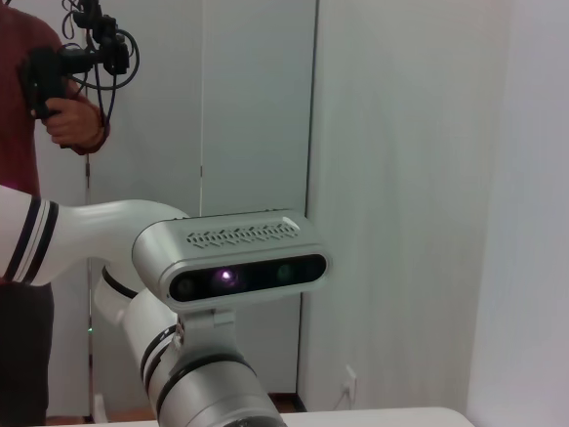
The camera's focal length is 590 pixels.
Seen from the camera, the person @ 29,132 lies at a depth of 1.2 m.
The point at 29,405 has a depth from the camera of 1.4 m.
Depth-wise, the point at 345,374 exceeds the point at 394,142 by 0.3 m.
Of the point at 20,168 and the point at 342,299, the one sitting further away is the point at 342,299.
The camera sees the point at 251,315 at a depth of 2.1 m.
